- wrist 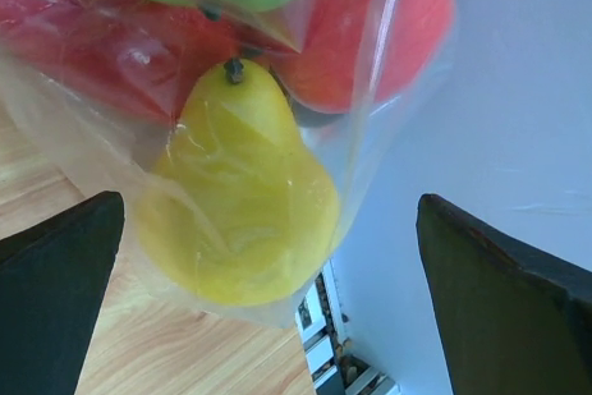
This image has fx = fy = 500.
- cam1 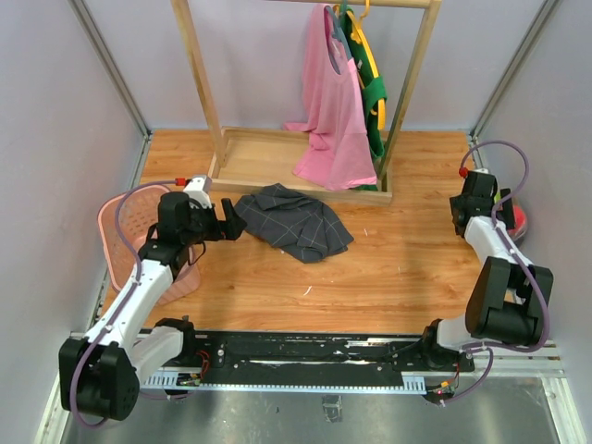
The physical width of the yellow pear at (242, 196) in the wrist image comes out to 6.5 cm.
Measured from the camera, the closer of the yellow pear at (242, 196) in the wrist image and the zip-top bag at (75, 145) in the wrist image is the yellow pear.
